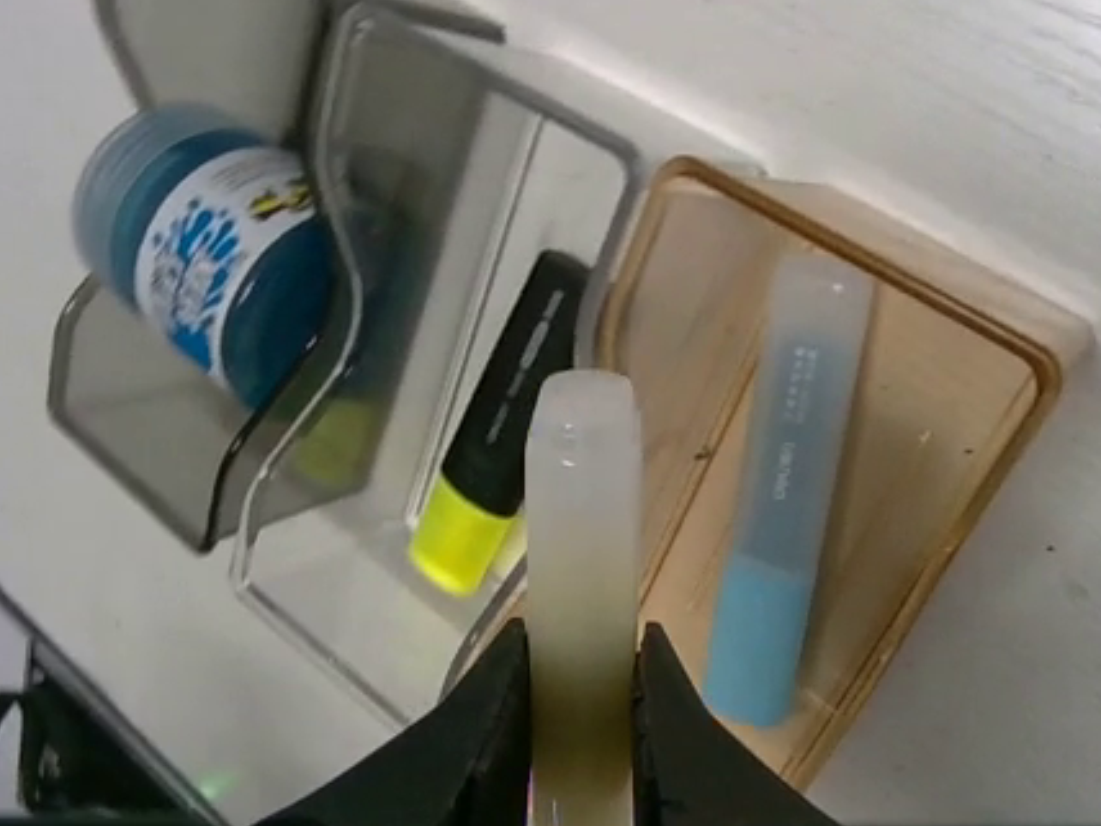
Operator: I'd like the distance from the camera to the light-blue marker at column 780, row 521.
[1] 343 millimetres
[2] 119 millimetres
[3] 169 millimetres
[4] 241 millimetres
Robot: 4
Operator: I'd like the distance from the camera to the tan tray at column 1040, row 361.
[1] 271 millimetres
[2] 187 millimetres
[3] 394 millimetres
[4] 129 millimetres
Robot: 2
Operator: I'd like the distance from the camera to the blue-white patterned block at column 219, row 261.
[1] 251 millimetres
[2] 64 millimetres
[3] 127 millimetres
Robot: 1
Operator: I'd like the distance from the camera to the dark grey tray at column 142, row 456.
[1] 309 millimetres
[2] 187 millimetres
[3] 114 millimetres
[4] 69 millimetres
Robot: 1
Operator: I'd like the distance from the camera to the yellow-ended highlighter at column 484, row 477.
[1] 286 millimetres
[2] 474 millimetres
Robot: 1
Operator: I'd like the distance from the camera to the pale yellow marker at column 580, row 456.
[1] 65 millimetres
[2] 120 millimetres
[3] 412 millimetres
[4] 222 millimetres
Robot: 2
